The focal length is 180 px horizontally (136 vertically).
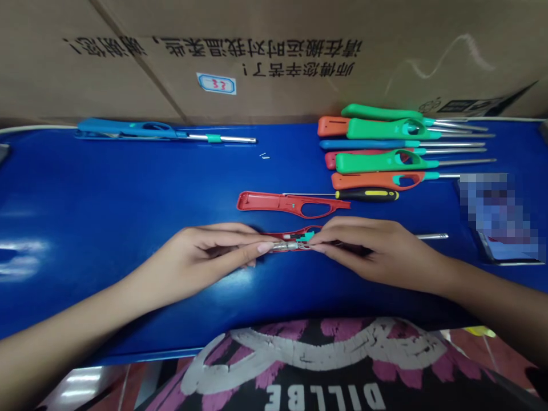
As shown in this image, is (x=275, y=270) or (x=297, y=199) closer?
(x=275, y=270)

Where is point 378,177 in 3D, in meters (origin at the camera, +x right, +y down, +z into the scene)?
(0.147, -0.052, 0.247)

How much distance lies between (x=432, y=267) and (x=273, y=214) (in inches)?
7.13

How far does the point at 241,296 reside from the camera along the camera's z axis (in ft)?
0.713

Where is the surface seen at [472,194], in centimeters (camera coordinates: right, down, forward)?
(30.1, -2.3, 25.3)

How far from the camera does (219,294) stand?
0.221 metres

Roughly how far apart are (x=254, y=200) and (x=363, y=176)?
0.159 meters

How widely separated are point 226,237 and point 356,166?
0.199 meters

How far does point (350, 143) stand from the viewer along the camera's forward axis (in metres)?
0.262

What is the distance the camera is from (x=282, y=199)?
0.251 metres

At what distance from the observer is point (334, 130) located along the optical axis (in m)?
0.270

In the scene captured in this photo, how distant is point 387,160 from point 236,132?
0.239 metres

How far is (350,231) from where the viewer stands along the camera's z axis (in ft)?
0.532

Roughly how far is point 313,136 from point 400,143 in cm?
13.7

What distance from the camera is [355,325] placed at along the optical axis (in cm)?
15.9

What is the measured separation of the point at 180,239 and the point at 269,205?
11.9 centimetres

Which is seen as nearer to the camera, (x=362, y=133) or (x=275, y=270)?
(x=275, y=270)

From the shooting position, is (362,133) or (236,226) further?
(362,133)

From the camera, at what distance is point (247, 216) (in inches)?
10.20

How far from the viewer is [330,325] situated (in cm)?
16.3

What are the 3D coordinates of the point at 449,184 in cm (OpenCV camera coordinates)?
(26.8, -4.2, 25.8)
